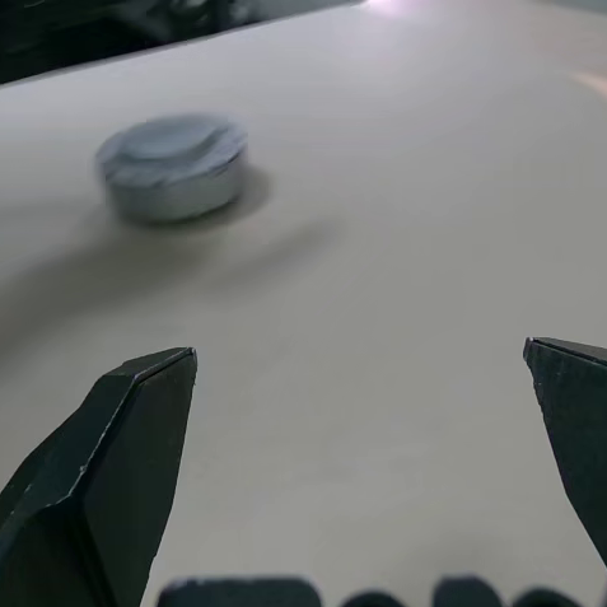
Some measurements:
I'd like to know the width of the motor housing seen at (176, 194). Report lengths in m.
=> 0.083 m
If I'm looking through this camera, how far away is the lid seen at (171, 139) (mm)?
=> 295 mm
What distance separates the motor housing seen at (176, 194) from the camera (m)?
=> 0.280 m
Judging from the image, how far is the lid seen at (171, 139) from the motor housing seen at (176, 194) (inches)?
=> 1.6 in
